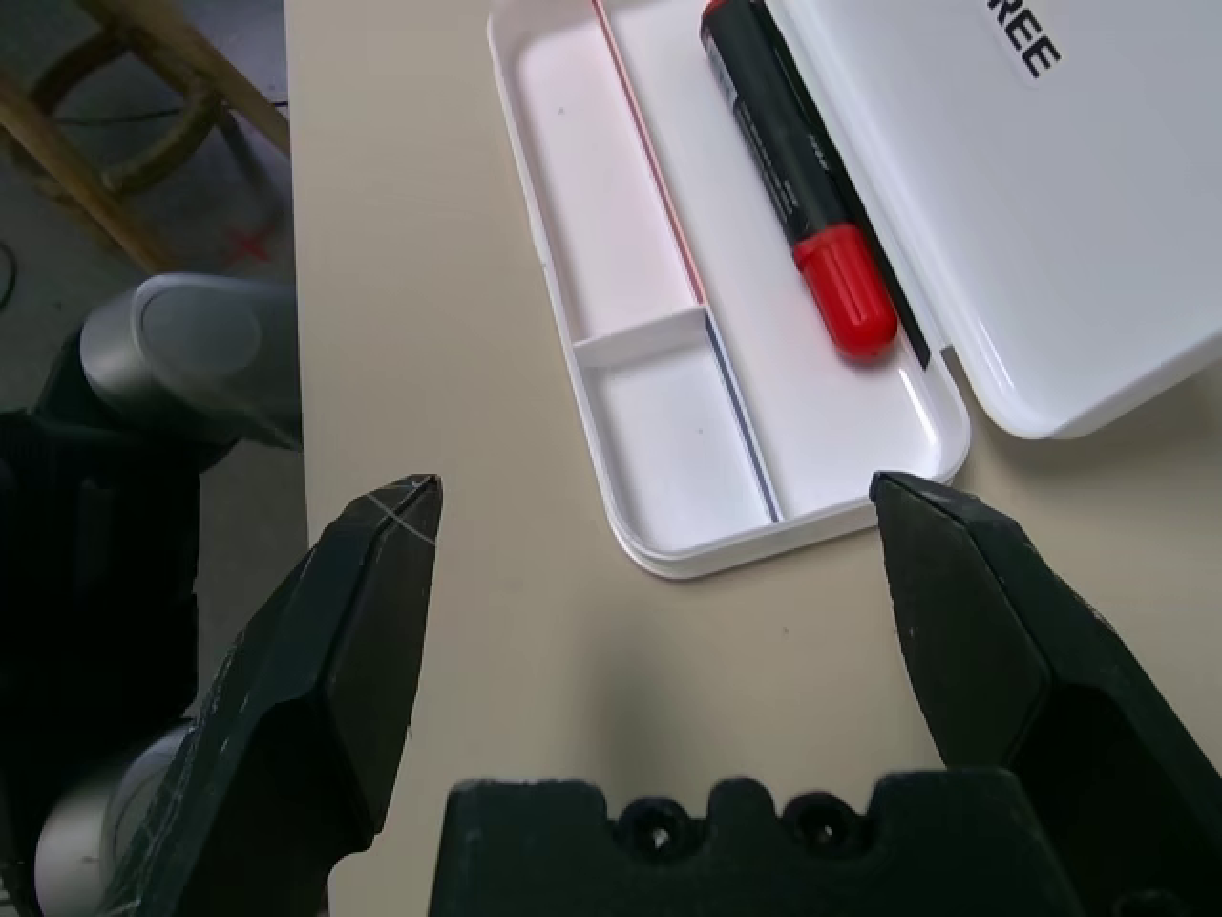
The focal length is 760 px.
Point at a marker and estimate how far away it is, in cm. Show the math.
Position in the image: (833, 258)
Edge pixels: (768, 189), (828, 164)
Size in the image = sqrt((828 - 768)**2 + (189 - 164)**2) = 65 px
True size ~ 1.6 cm
Depth = focal length * true size / size in the image = 760 * 1.6 / 65 = 18.7 cm
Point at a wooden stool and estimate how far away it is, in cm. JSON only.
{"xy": [167, 33], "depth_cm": 93.1}
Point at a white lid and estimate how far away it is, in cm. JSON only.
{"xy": [1045, 205], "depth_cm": 15.5}
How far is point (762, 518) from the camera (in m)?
0.178
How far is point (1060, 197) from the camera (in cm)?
15.1
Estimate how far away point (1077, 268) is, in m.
0.148
